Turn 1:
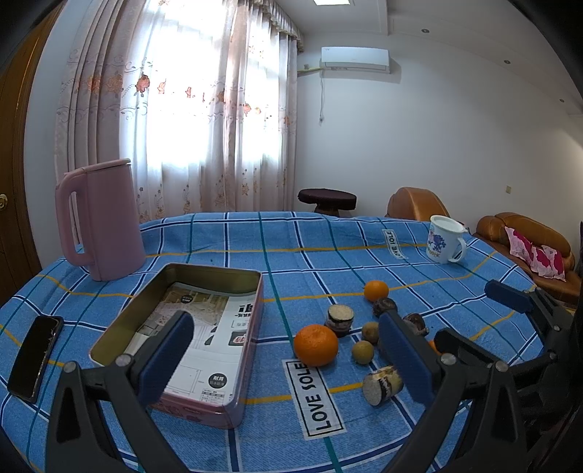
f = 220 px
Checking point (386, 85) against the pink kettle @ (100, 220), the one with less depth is the pink kettle @ (100, 220).
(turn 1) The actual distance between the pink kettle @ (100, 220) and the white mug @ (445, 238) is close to 71.0 cm.
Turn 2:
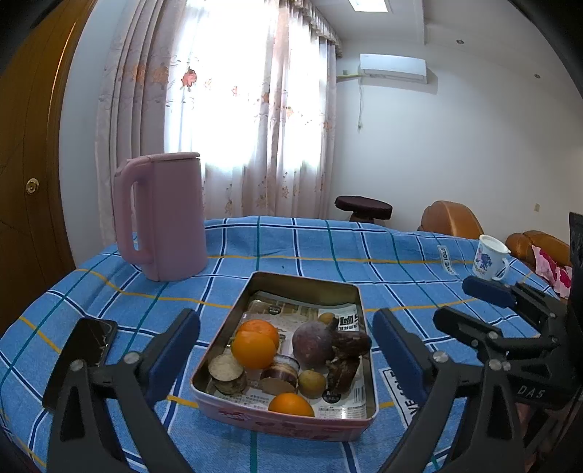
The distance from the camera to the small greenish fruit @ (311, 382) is 17.8 cm.
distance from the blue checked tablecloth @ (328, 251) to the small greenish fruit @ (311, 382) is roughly 31.7 cm
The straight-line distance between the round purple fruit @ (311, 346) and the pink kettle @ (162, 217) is 28.5 cm.
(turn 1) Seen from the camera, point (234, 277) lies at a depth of 30.6 cm.
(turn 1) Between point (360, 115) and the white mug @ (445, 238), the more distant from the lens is point (360, 115).
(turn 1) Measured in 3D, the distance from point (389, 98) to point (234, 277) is 271.4 cm.
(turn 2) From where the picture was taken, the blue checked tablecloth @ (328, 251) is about 46.5 cm away.
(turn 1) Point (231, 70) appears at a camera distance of 117.1 cm.
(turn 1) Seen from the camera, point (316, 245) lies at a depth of 47.9 cm.
